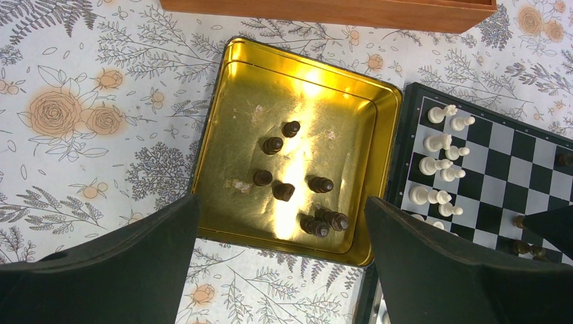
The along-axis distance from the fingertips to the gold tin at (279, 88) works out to 6.6 inches.
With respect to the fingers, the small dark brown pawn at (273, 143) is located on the left.
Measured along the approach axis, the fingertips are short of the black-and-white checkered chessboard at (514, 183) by 4.6 inches.
